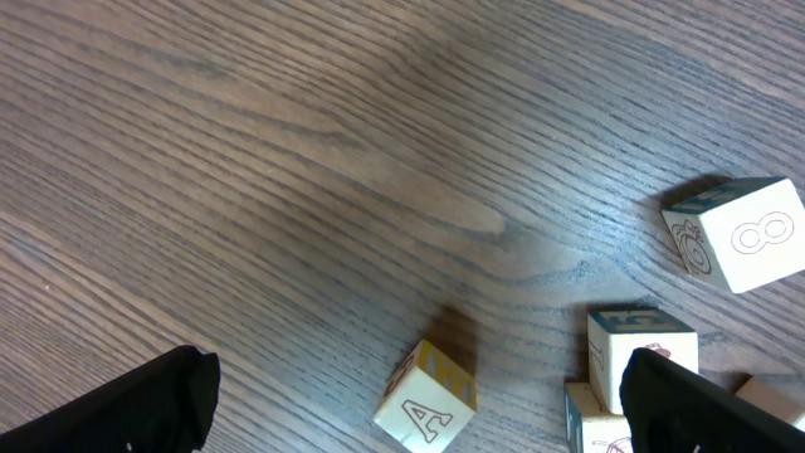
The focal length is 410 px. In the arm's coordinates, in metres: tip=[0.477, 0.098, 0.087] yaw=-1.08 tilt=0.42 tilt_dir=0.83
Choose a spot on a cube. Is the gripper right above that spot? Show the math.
Cube: pixel (736, 227)
Going straight down, the gripper lands at: (431, 289)
Error right in the image ≈ 0.105 m
Error up in the image ≈ 0.033 m
Image right, in the arm's axes = (cos(yaw), sin(yaw)) = (cos(-1.08), sin(-1.08)) = (0.471, -0.882)
Image up, in the arm's axes = (-sin(yaw), cos(yaw)) = (0.882, 0.471)
Move = error right · image right + error up · image up = 0.105 · (0.471, -0.882) + 0.033 · (0.882, 0.471) = (0.079, -0.077) m
Target = tip + move = (0.477, 0.098) + (0.079, -0.077) = (0.556, 0.021) m
Length of the move = √(0.079² + (-0.077)²) = 0.110 m
Lined up (within 0.02 m)? 0.110 ≥ 0.02, so no
